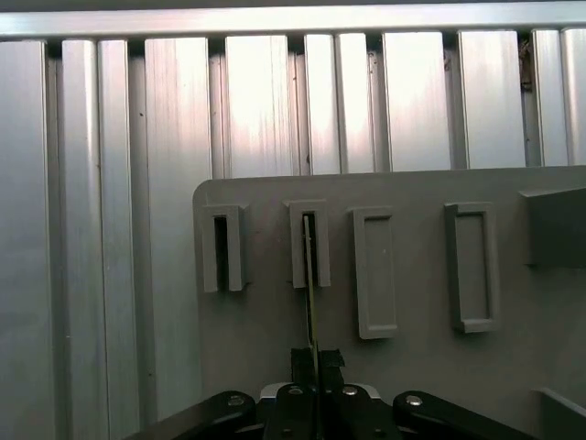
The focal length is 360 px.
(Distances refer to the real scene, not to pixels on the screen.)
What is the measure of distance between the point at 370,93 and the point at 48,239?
17.4 cm

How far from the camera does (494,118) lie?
18.4cm

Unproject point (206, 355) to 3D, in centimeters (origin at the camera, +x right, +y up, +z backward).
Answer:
(-4.0, -6.0, -16.9)

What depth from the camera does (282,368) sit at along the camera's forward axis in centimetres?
16.8

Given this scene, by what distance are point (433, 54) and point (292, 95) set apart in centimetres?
7.5

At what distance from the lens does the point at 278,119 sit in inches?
7.10

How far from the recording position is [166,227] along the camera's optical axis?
17.6 cm

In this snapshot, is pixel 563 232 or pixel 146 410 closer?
pixel 563 232

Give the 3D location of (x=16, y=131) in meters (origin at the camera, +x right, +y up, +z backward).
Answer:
(-0.134, 0.046, -0.175)

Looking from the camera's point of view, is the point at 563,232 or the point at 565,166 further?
the point at 565,166

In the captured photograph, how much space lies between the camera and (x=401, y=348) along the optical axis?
0.560ft

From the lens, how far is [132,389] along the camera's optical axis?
0.567 feet

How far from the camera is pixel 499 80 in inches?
7.27

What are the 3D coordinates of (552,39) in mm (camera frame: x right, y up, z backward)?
(136, 97, -187)

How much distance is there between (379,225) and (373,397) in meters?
0.077

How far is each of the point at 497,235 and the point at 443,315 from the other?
0.047m

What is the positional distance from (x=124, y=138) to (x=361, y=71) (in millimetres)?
123

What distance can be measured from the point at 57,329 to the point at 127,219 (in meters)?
0.063

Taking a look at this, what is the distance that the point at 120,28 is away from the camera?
0.585ft

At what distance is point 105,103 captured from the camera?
17.8cm
